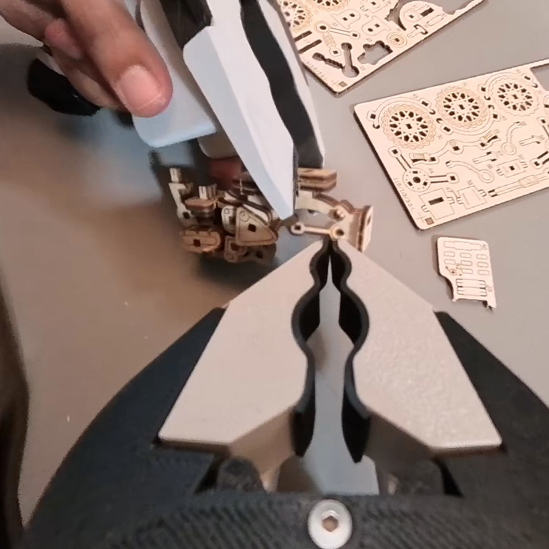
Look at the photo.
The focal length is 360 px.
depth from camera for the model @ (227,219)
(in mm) 159 mm
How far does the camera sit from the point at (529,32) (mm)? 242 mm
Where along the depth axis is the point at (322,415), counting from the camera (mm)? 158 mm
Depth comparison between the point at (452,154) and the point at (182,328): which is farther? the point at (452,154)
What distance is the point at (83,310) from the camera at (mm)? 180 mm
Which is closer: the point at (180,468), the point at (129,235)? the point at (180,468)
